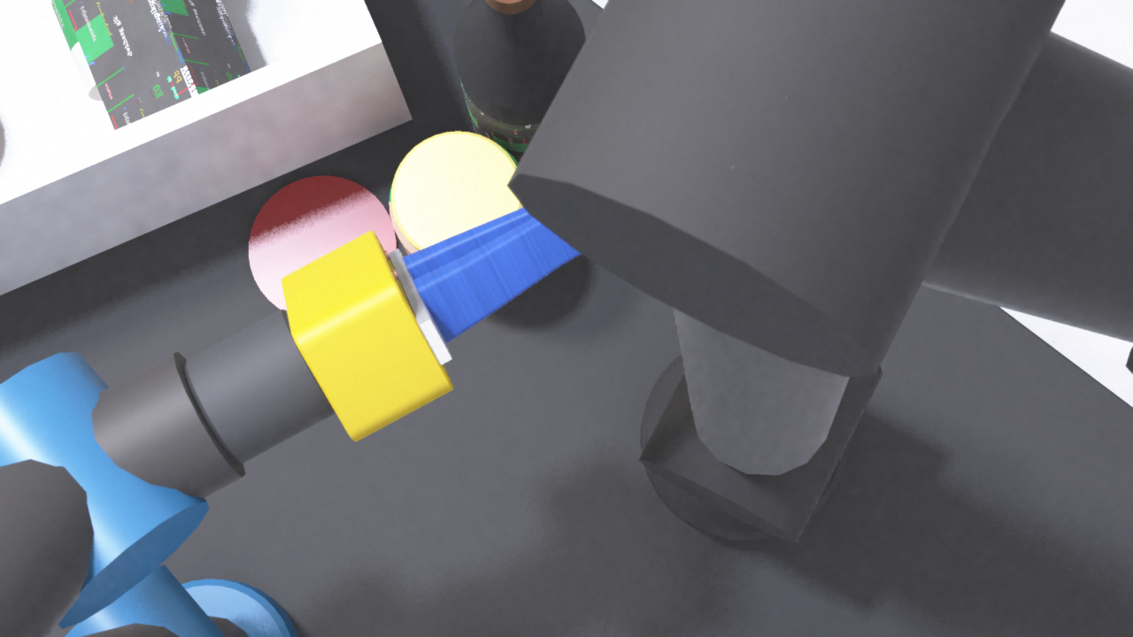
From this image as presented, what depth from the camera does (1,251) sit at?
1103 mm

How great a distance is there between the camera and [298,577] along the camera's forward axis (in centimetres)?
115.4

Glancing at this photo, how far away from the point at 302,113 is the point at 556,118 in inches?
27.62

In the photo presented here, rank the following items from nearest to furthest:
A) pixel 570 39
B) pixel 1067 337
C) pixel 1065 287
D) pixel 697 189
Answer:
pixel 697 189, pixel 1065 287, pixel 570 39, pixel 1067 337

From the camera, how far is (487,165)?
3.477ft

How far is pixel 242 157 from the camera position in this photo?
1.126 m

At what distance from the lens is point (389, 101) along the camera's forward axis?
1.143m

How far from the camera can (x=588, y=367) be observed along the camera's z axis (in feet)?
3.844

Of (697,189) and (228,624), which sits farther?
(228,624)

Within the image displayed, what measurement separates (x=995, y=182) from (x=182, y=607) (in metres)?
0.655

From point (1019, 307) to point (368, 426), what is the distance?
13.18 inches

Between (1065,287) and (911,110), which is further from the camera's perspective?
(1065,287)

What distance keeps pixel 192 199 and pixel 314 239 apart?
3.30 inches

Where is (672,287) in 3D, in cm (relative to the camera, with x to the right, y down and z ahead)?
(2.7, -0.8, 45.5)

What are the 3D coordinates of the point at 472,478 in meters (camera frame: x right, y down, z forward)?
(-0.062, 0.105, 1.162)

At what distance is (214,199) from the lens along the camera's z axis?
1185mm

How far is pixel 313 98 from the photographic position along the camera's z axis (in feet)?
3.532

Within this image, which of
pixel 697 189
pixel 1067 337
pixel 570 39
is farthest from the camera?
pixel 1067 337

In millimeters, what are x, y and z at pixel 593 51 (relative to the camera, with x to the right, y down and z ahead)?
(6, -63, 418)

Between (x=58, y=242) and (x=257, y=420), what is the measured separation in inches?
16.48

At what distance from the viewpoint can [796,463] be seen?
3.108 ft

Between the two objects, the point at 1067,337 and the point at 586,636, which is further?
the point at 1067,337

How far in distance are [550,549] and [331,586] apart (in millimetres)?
144
